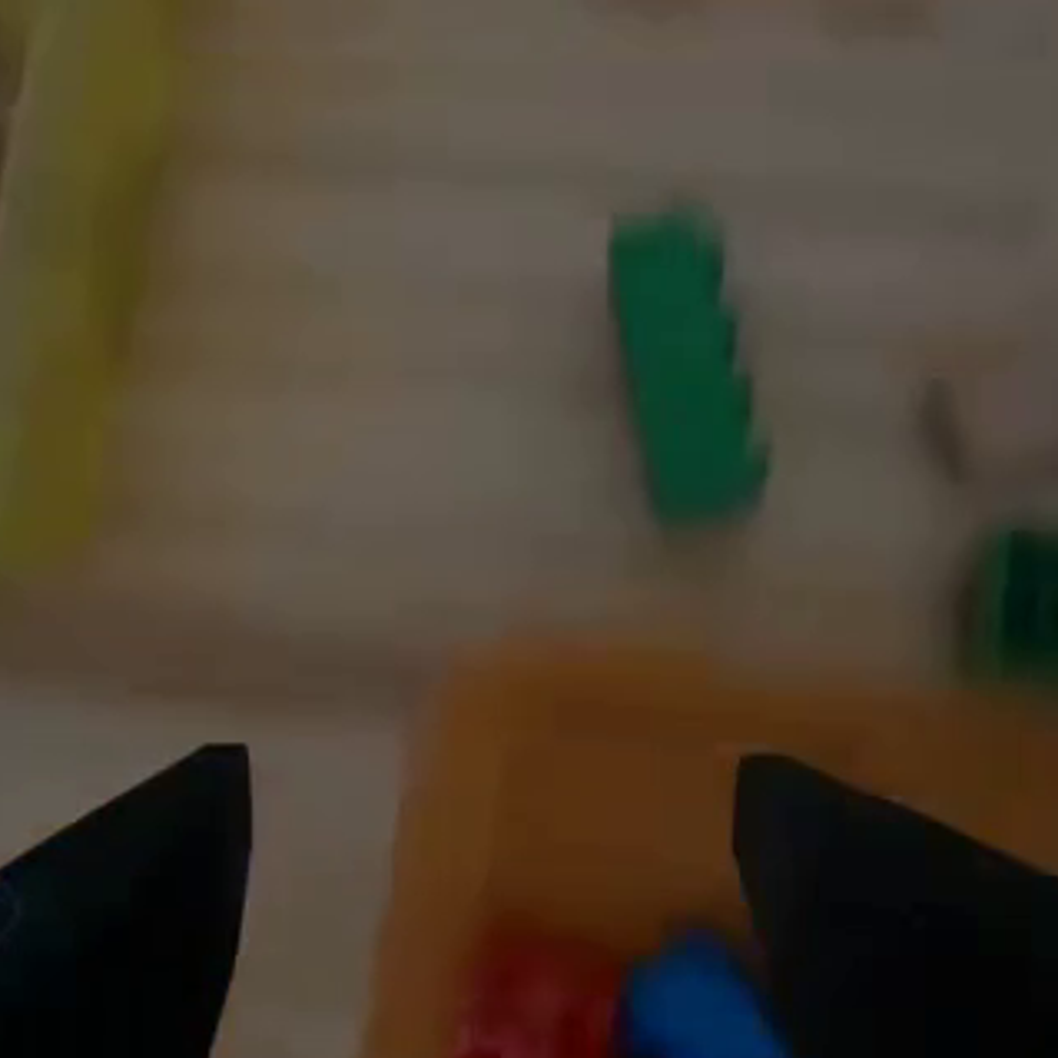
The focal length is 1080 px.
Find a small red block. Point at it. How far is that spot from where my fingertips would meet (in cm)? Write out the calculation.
Where the fingertips would meet: at (508, 786), depth ≈ 10.9 cm
Small red block: at (538, 1013), depth ≈ 23.0 cm
Ahead = object depth - fingertip depth = 23.0 - 10.9 = 12.1 cm
Right of the fingertips ≈ 1.8 cm
Down from the fingertips ≈ 6.9 cm
Straight-line distance = sqrt(ahead^2 + right^2 + down^2) = sqrt(12.1^2 + 1.8^2 + 6.9^2) = 14.0 cm
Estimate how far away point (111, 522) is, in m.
0.28
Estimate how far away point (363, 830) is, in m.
0.26
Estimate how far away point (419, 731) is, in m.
0.26
